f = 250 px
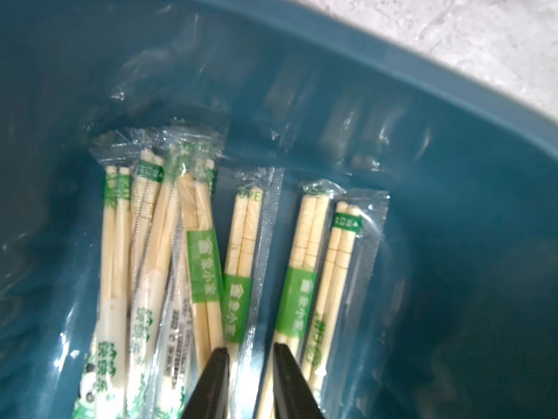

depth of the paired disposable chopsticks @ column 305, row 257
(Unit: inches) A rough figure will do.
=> Looks like 4in.
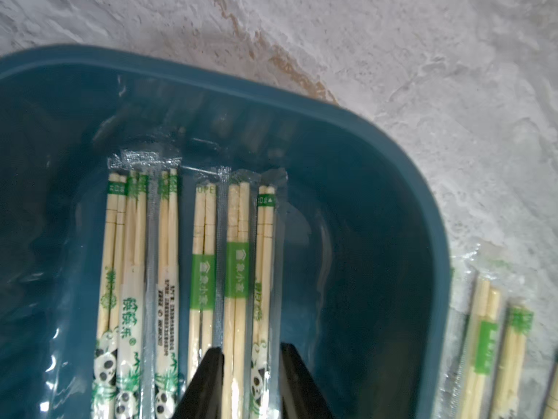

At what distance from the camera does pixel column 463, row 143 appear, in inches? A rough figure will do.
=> Pixel column 463, row 143 sits about 6in away.
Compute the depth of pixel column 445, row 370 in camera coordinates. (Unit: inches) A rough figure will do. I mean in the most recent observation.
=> The camera is 6in from pixel column 445, row 370.
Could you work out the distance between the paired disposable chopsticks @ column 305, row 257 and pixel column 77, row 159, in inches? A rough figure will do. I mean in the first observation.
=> About 4in apart.
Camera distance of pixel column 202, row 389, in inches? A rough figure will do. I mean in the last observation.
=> I'd say 3in.
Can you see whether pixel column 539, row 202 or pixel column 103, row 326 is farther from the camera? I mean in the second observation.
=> Pixel column 539, row 202, it's more distant.
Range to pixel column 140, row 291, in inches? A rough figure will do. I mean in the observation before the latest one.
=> That's 4in.
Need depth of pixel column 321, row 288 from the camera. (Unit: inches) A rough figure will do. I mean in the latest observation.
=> That's 5in.
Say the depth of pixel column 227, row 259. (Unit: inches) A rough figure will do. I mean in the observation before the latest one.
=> Pixel column 227, row 259 sits about 4in away.
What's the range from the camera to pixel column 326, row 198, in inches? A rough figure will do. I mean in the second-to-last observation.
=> 4in or so.
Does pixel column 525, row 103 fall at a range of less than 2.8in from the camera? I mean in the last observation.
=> No
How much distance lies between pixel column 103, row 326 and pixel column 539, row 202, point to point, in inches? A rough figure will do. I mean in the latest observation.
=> Around 10in, point to point.
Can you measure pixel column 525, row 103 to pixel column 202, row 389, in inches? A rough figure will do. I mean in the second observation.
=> Close to 8in.
